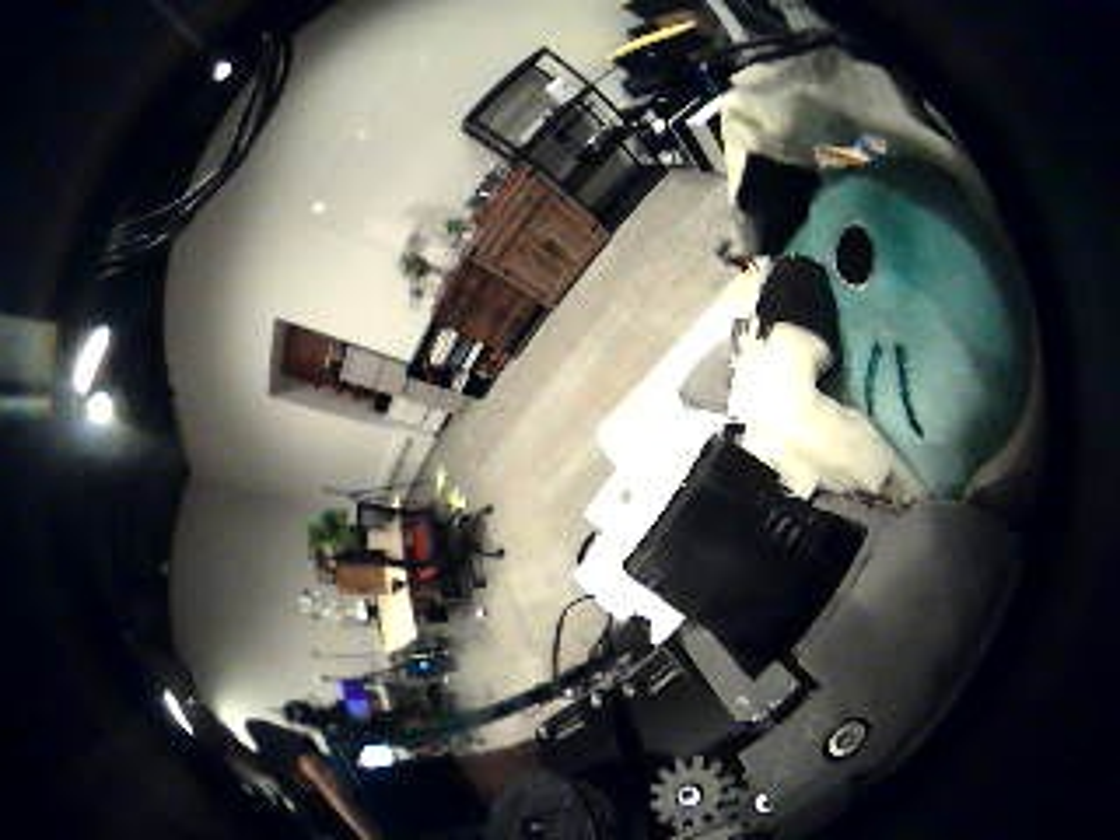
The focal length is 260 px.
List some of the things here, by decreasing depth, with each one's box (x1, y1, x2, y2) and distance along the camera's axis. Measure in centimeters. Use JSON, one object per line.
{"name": "wooden cabinet", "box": [434, 259, 539, 354], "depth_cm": 205.3}
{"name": "green potted plant", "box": [399, 248, 434, 280], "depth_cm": 175.4}
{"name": "wooden cabinet", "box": [332, 564, 392, 595], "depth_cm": 175.3}
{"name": "green potted plant", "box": [444, 217, 472, 248], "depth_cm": 172.6}
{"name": "wooden cabinet", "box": [469, 168, 609, 308], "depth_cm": 171.5}

